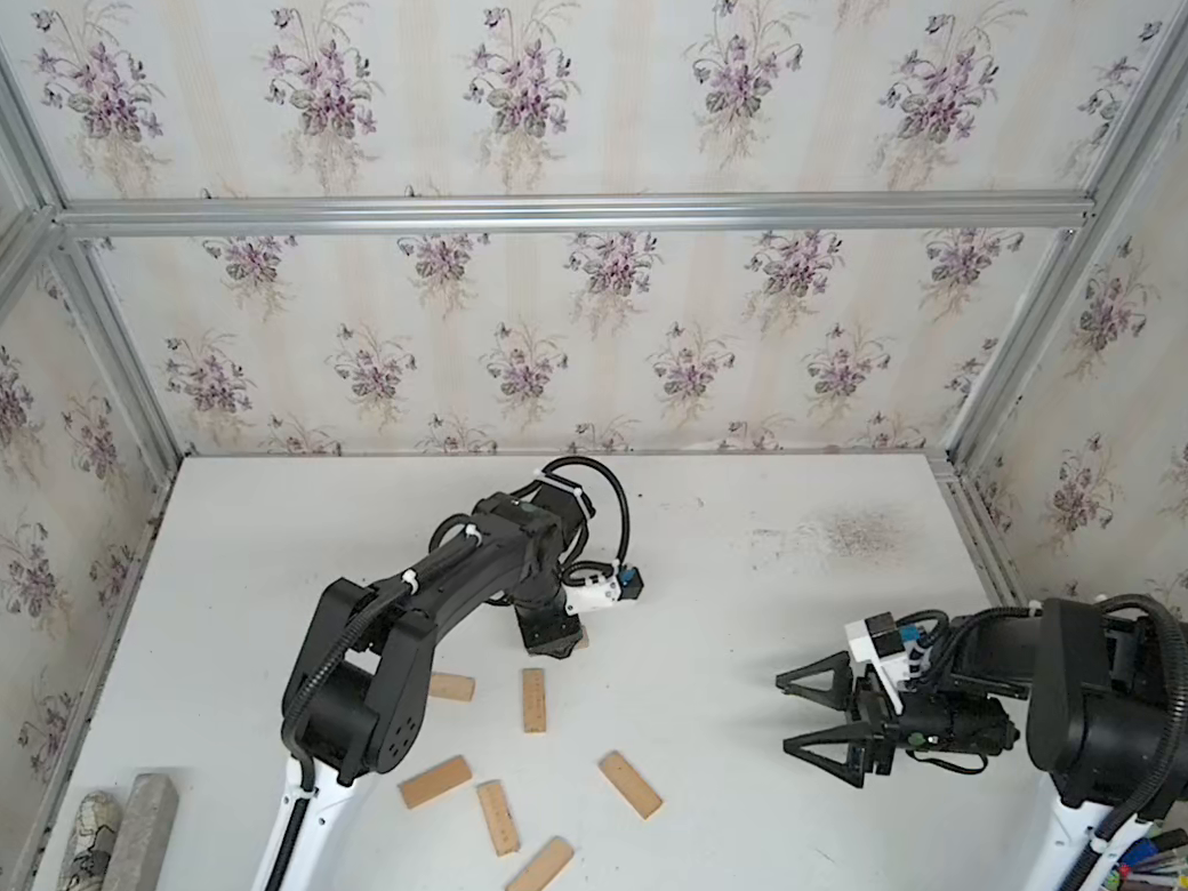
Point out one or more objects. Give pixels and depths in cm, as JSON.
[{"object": "wooden block", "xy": [627, 779], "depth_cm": 91.3}, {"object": "wooden block", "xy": [527, 885], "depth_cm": 83.7}, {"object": "pink cup with pens", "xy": [1147, 872], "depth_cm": 76.6}, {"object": "wooden block", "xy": [502, 827], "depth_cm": 87.3}]
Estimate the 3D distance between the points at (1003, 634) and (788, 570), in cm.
39.3
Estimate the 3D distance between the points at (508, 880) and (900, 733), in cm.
40.8
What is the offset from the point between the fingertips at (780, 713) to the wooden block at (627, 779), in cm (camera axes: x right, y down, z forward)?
-14.8, 8.7, 6.8
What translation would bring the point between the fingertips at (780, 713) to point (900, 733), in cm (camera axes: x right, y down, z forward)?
9.6, 0.7, -6.0
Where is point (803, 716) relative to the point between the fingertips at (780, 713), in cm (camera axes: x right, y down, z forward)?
6.1, 3.0, 12.2
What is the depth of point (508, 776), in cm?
91.5
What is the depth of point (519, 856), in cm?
86.1
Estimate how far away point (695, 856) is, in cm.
86.3
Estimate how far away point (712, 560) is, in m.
1.117
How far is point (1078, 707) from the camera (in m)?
0.551
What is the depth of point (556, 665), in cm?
99.6
